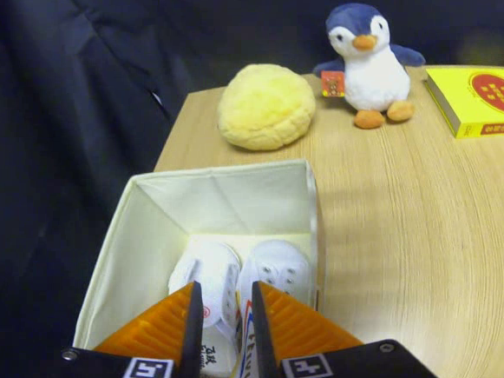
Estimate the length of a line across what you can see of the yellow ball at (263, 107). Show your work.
True size ~ 15.3 cm
Edges: (218, 107), (315, 107)
Size in pixels = 315 - 218 = 97 px
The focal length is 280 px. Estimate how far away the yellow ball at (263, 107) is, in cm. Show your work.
Depth = focal length * true size / size in pixels = 280 * 15.3 / 97 = 44.2 cm
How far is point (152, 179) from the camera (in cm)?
28.9
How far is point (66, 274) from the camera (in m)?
0.685
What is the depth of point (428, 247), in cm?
27.5
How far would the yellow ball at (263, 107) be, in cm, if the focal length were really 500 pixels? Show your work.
Depth = focal length * true size / size in pixels = 500 * 15.3 / 97 = 78.9 cm
